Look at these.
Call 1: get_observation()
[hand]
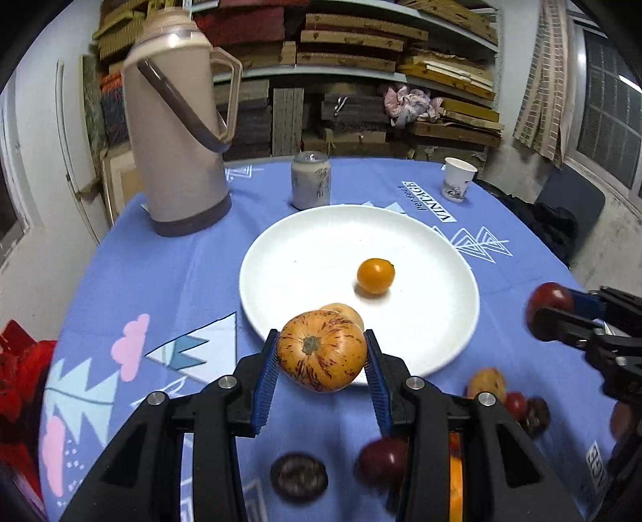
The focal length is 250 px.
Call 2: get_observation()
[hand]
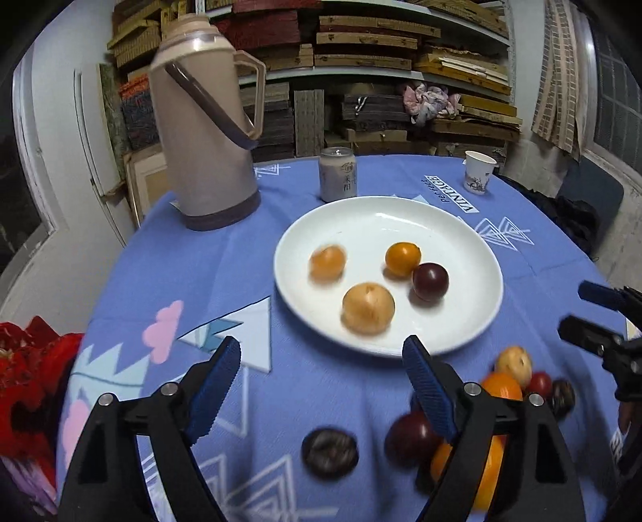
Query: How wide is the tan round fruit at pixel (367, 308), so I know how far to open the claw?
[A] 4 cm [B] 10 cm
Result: A
